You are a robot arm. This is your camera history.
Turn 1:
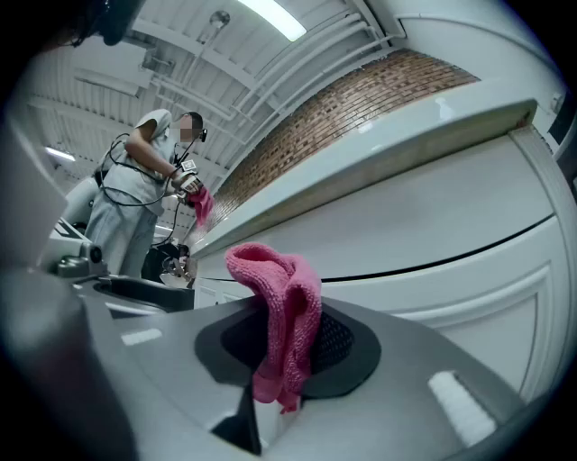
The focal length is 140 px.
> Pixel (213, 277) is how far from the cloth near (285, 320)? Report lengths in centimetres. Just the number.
39.9
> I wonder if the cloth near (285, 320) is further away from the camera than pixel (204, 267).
no
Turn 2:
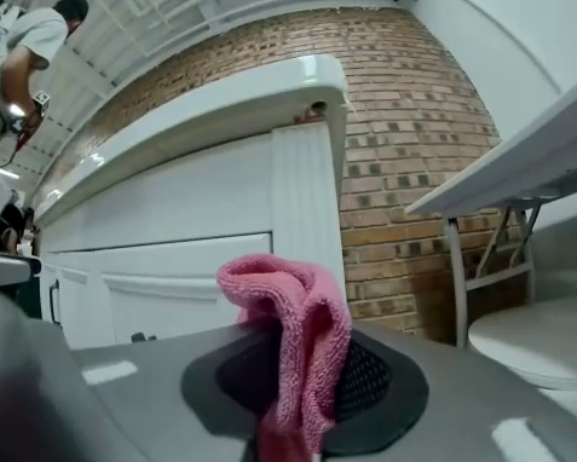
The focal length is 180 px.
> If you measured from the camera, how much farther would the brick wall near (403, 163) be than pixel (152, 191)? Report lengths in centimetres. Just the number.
39.5
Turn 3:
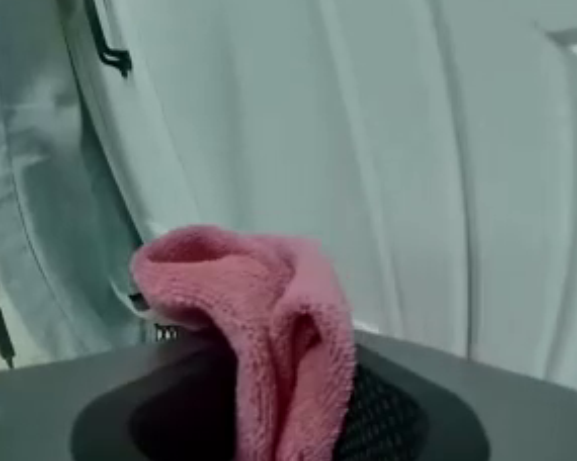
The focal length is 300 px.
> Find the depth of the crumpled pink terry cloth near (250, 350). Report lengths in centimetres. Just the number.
8.7
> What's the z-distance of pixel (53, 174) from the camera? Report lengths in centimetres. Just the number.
34.2
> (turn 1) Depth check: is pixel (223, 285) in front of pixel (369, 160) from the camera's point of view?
no
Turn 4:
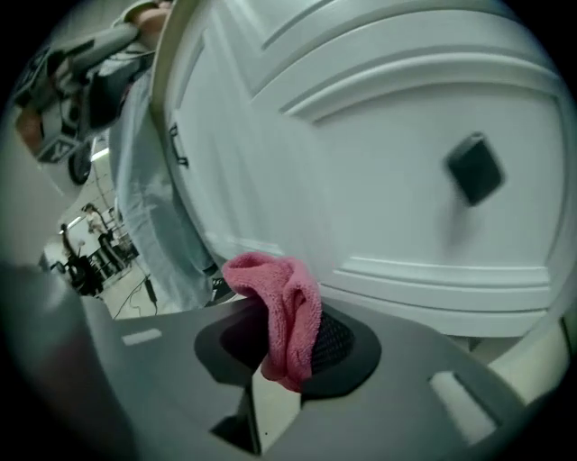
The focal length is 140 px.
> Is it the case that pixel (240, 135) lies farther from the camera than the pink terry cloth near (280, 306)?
yes
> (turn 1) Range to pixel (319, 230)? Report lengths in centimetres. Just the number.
16.5
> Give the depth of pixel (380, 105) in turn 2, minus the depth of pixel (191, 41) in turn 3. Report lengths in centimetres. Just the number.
45.3
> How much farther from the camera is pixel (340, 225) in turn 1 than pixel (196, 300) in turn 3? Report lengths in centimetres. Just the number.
5.9
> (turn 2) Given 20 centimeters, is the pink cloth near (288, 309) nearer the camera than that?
yes
